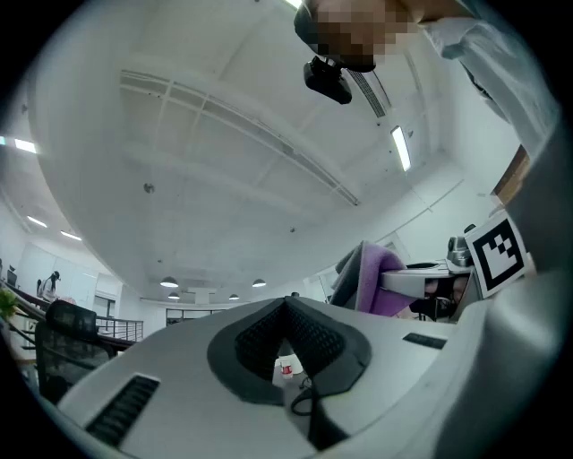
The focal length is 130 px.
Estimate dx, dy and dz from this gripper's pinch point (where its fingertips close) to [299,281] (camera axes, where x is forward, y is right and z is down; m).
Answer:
(5.226, 0.473, 2.096)

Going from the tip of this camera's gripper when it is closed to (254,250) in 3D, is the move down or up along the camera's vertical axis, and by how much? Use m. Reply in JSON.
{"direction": "down", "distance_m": 0.761}

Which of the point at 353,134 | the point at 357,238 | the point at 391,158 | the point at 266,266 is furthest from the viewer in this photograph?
the point at 266,266

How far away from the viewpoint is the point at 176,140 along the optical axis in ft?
5.184

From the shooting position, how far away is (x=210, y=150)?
75.85 inches

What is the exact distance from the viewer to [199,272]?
208.74 inches

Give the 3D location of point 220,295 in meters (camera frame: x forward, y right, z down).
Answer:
(6.554, -3.692, 3.665)

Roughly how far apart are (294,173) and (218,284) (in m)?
7.320

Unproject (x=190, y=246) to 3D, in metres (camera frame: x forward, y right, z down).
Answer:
(3.884, -3.225, 0.599)

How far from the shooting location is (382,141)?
2.224 metres

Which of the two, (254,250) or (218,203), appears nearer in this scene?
(218,203)

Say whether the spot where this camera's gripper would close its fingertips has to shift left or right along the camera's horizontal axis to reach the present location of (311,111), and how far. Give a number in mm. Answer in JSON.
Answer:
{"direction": "right", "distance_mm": 354}

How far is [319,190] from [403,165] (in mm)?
1984

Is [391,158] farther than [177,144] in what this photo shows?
Yes

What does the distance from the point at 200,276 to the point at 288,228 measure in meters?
4.989

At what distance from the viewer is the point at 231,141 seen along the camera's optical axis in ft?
6.253

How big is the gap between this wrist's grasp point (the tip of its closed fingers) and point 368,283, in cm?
11.0

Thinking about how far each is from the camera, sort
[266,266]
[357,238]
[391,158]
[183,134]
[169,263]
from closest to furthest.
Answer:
[183,134] → [391,158] → [357,238] → [169,263] → [266,266]

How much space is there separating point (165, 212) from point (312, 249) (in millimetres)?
4452

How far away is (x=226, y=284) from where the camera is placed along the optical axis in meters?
7.214

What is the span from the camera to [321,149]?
7.445ft

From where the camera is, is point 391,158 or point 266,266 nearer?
point 391,158

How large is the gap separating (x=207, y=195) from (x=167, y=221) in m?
1.470

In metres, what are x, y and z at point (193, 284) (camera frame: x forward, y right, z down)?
(5.359, -4.433, 2.634)

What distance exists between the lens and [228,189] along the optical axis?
2687 mm

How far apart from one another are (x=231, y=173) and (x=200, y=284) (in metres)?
5.826

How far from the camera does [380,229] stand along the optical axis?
3.119 metres
